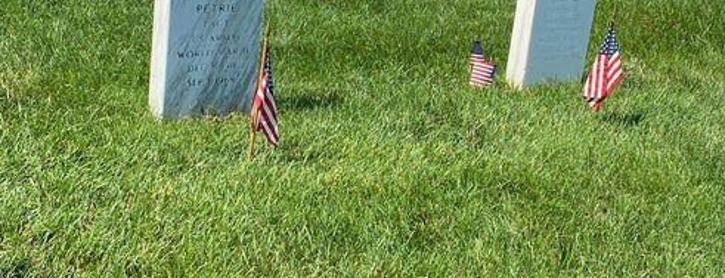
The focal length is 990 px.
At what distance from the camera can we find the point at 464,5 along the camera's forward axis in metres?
9.20

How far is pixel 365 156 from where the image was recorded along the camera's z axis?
5.39 m

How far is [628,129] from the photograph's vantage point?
6.35 m

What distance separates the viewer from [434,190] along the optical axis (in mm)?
5040

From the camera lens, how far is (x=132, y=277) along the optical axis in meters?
4.02

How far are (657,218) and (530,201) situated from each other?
0.65 meters

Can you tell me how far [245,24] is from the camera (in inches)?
231

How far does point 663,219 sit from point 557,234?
66 cm

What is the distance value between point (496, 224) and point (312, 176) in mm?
953

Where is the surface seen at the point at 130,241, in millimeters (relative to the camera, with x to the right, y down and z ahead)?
(-971, 430, 4218)

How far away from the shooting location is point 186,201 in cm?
459

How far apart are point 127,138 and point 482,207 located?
73.6 inches

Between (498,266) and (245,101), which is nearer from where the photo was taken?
(498,266)

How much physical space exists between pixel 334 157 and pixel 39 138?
59.4 inches

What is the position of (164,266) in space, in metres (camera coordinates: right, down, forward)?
(-0.80, 0.52, 4.08)

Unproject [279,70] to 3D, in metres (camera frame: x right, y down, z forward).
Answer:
(-0.57, -0.48, 6.91)

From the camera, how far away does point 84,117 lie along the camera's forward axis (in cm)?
549

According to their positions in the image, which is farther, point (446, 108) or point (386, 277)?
point (446, 108)

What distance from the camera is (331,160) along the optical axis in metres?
5.28

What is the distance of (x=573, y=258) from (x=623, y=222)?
0.53 m

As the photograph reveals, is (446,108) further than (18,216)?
Yes
